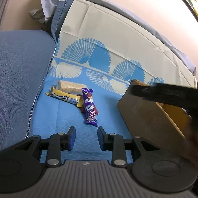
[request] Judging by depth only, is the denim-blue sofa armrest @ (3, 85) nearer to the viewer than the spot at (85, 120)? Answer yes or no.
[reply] Yes.
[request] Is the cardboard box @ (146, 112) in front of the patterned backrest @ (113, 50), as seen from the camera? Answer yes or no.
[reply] Yes.
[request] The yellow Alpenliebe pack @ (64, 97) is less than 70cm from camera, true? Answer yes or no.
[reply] Yes.
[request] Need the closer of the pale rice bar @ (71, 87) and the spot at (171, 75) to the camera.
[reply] The pale rice bar @ (71, 87).
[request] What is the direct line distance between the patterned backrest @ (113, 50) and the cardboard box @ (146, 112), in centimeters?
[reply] 44.2cm.
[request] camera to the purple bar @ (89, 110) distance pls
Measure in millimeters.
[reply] 312mm.
